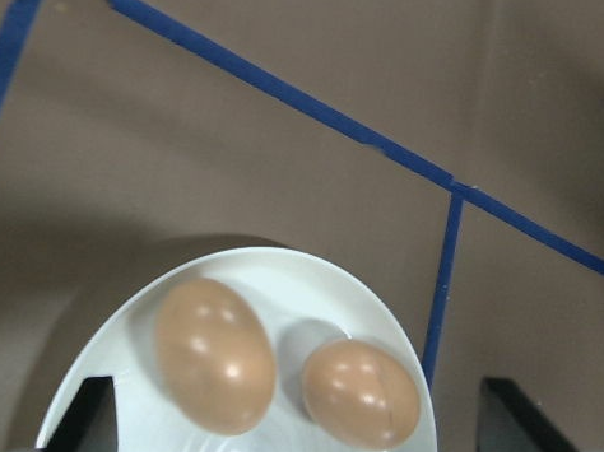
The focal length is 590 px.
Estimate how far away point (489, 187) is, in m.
0.343
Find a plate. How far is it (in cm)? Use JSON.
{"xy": [309, 303], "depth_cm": 26.8}
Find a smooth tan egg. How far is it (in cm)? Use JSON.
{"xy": [362, 397], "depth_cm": 24.6}
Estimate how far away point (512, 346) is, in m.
0.342
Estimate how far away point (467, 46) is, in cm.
34.3
